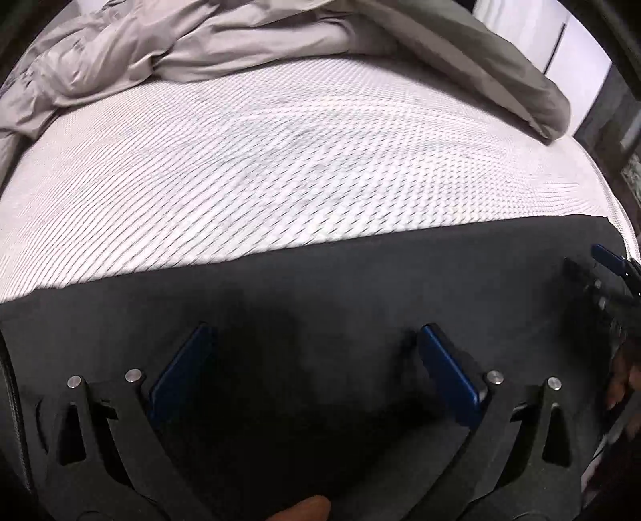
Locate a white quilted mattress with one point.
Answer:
(281, 160)

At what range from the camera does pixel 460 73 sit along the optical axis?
27.3 cm

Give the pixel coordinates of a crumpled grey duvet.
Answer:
[200,48]

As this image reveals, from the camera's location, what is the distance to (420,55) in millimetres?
280
